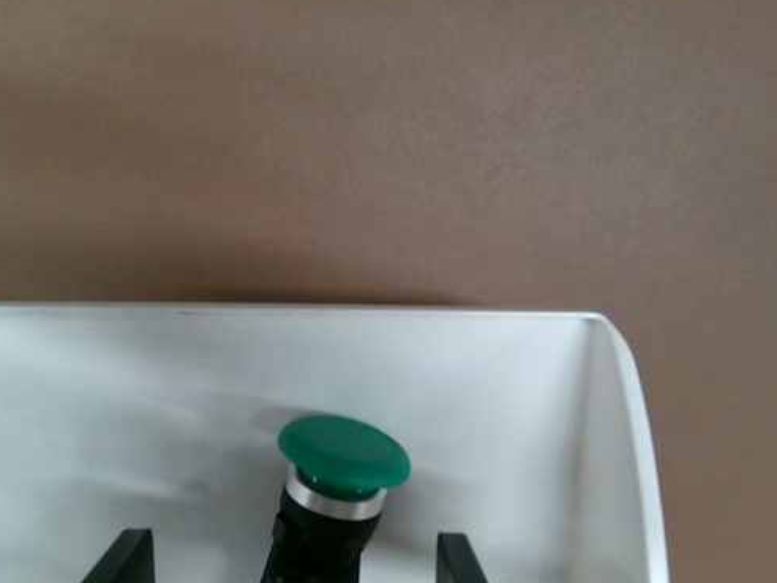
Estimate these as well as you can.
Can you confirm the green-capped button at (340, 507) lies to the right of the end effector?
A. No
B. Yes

B. Yes

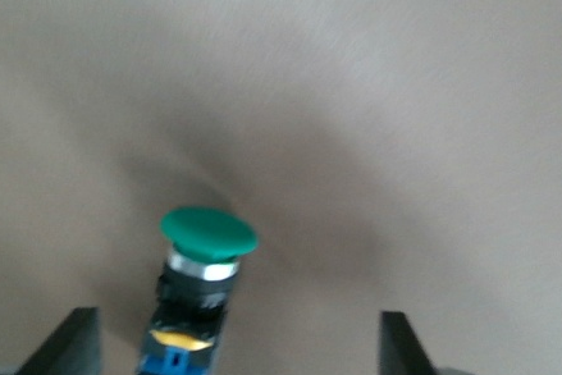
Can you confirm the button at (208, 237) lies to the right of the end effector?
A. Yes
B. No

B. No

